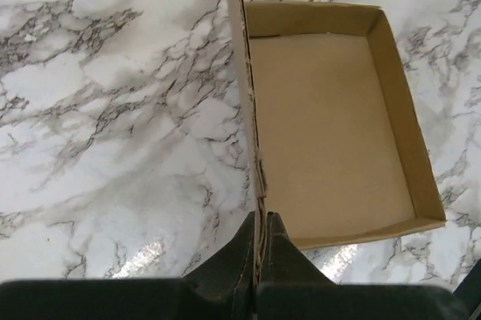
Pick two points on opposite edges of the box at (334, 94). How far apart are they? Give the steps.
True size ≈ 20.0 cm
Edge pixels: (323, 3), (352, 242)
Size in pixels = √((352 − 323)² + (242 − 3)²) = 241 px
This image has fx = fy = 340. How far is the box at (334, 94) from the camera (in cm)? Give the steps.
Depth = focal length × true size ÷ size in pixels = 340 × 20.0 ÷ 241 = 28.2 cm
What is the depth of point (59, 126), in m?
0.266
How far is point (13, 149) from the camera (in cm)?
25.4
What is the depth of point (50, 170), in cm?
25.6
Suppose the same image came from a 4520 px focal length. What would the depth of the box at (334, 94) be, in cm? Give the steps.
Depth = focal length × true size ÷ size in pixels = 4520 × 20.0 ÷ 241 = 375.1 cm
